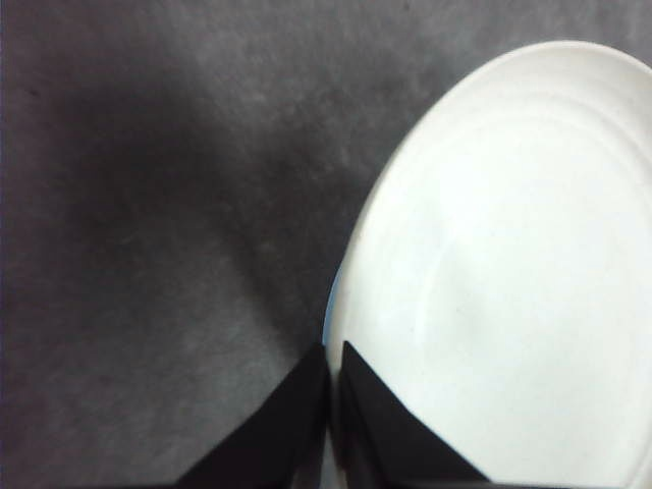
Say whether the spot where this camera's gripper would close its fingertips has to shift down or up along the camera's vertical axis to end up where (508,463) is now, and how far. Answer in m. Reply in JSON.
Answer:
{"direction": "down", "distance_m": 0.044}

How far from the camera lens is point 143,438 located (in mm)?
203

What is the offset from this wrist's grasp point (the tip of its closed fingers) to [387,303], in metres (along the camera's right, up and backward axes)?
(0.014, 0.013, -0.006)

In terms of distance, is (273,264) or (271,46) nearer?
(273,264)

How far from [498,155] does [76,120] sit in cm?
19.6

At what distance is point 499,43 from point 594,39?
0.308ft

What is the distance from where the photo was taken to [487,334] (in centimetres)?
14.7

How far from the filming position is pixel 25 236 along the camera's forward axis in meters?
0.207

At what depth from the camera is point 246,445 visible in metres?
0.077

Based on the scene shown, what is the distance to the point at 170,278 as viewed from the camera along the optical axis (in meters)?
0.222

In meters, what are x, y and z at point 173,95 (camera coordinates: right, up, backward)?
(-0.084, 0.079, -0.243)

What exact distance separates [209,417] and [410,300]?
13.0 centimetres

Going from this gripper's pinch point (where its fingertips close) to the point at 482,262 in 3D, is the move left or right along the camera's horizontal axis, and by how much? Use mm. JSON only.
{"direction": "right", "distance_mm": 45}

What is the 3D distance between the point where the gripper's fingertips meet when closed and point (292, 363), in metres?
0.115

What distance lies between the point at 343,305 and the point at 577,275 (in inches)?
3.83

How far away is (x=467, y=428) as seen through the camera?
14.9 cm

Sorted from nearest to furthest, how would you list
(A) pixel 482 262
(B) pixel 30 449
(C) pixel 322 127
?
(A) pixel 482 262 < (B) pixel 30 449 < (C) pixel 322 127

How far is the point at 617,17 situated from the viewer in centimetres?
37.6

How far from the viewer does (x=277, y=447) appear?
76 millimetres

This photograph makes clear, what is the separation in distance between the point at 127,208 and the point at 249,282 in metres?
0.068

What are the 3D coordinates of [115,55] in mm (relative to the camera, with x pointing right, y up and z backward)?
(-112, 97, -238)

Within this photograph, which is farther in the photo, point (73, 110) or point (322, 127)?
point (322, 127)

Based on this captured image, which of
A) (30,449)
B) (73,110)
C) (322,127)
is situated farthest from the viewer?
(322,127)

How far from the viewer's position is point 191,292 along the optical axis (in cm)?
22.4

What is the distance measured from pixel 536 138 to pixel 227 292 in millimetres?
154

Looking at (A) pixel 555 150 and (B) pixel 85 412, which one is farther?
(B) pixel 85 412

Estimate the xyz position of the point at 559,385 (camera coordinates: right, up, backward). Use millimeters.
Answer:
(79, -49, -163)
